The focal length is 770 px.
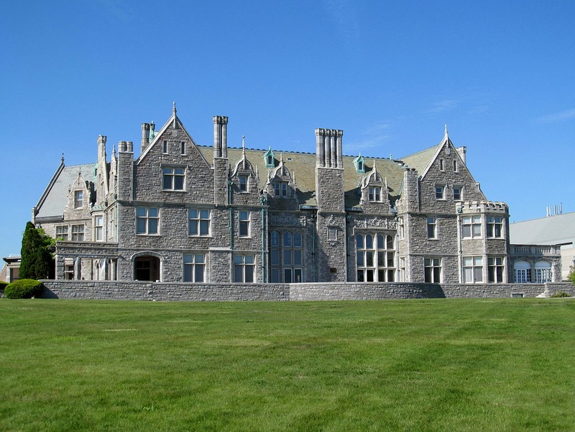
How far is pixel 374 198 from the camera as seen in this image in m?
57.5

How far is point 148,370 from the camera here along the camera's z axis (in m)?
14.4

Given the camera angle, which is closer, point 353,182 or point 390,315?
point 390,315

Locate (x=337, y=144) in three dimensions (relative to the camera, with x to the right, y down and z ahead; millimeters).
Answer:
(3658, -5237, 56156)

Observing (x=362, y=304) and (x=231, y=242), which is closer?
(x=362, y=304)

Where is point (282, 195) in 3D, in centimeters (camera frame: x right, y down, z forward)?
(-33, -146, 5481)

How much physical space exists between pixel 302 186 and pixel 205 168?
871cm

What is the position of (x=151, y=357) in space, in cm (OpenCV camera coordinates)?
(-280, 290, 1577)

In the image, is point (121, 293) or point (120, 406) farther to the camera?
point (121, 293)

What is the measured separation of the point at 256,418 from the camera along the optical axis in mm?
11352

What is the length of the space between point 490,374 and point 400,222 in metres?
43.5

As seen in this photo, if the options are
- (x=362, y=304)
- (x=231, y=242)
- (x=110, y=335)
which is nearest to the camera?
(x=110, y=335)

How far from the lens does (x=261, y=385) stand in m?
13.3

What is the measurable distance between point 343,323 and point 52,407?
1287 cm

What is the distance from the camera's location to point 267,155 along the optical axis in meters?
57.9

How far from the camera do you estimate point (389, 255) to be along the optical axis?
58.0 m

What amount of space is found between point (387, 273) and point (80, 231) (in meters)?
23.5

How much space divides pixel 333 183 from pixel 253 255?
8.30m

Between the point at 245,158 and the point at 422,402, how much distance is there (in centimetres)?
4164

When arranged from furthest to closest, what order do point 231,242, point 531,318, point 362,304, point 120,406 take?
point 231,242 > point 362,304 > point 531,318 > point 120,406

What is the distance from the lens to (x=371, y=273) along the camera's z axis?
2256 inches

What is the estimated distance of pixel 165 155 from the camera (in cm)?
5050

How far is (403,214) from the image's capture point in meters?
57.4
